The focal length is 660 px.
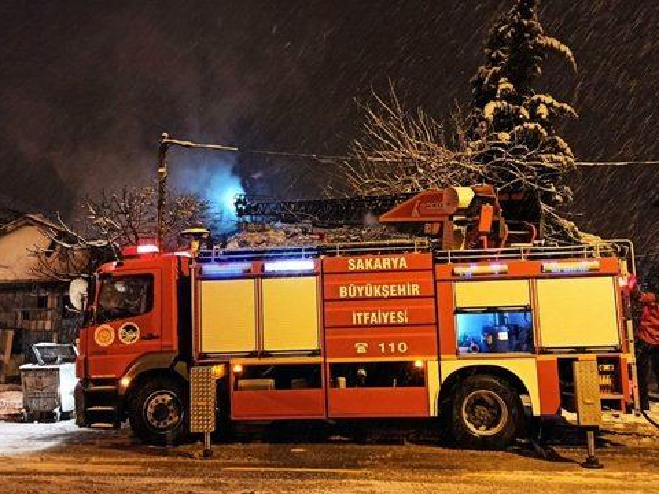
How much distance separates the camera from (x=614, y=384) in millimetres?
8571

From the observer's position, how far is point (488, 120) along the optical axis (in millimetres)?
16402

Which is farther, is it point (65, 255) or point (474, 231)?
point (65, 255)

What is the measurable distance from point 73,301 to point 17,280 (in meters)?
17.3

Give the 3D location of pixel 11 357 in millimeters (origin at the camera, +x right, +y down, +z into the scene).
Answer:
(-11376, 3956, 23397)

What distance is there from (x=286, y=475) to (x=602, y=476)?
343 centimetres

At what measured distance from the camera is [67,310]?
412 inches

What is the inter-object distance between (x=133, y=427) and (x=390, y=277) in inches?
170

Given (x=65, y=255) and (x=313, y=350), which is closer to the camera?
(x=313, y=350)

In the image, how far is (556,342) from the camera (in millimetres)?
8767

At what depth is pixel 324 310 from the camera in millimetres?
9304

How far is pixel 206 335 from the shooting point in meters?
9.53

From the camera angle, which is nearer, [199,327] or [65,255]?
[199,327]

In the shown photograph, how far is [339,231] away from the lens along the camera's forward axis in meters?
21.5

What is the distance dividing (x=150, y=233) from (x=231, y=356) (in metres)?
17.3

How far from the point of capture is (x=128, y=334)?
9758 mm

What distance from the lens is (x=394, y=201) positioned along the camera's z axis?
18.0 meters

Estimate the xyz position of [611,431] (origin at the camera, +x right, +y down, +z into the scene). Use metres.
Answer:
(4.13, 2.70, 9.67)

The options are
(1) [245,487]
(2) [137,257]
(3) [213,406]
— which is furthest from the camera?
(2) [137,257]

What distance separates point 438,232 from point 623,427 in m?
4.00

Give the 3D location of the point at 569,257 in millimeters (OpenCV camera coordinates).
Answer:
(3243, 140, 8933)

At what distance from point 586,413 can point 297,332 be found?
3.91m

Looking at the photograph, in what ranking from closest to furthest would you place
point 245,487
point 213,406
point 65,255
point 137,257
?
point 245,487
point 213,406
point 137,257
point 65,255
